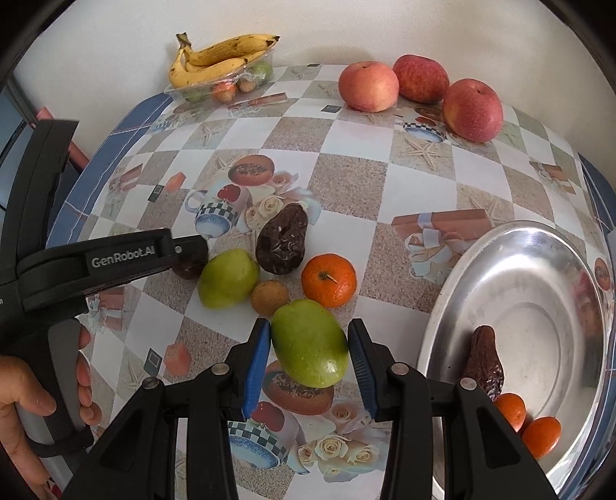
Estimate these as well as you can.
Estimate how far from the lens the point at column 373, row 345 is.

About 9.4 centimetres from the camera.

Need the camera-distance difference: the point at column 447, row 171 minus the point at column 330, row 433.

Just about 5.1 centimetres.

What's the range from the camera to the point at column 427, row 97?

Around 22.1 centimetres.

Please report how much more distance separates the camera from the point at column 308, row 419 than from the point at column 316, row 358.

That's about 3.4 centimetres.

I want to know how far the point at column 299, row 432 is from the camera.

13.9 centimetres, roughly.

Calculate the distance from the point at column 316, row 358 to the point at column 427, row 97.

About 32.6 centimetres, straight-line.

